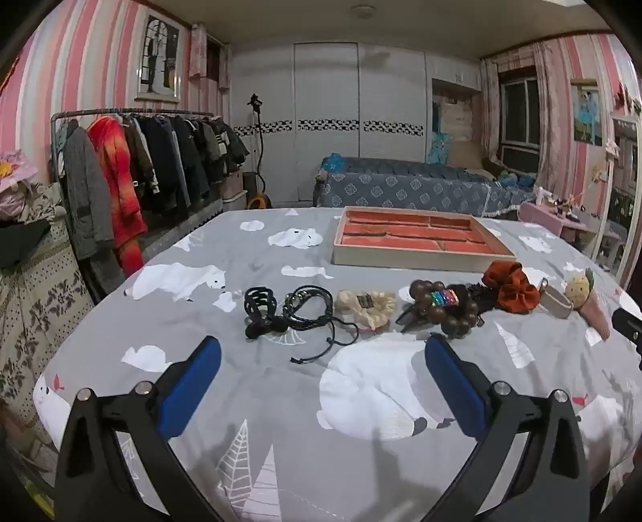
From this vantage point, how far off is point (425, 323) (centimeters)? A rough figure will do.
About 27 cm
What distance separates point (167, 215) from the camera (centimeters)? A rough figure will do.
About 167 cm
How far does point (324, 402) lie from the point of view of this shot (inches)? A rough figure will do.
About 7 in
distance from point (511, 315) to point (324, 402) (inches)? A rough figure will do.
About 11 in
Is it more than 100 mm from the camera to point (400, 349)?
Yes
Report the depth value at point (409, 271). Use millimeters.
About 376 mm
